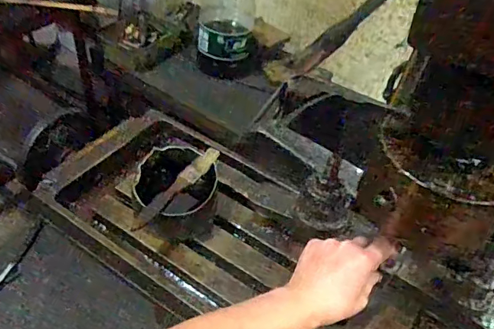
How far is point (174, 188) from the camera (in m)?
0.544
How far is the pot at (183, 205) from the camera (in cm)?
56.3
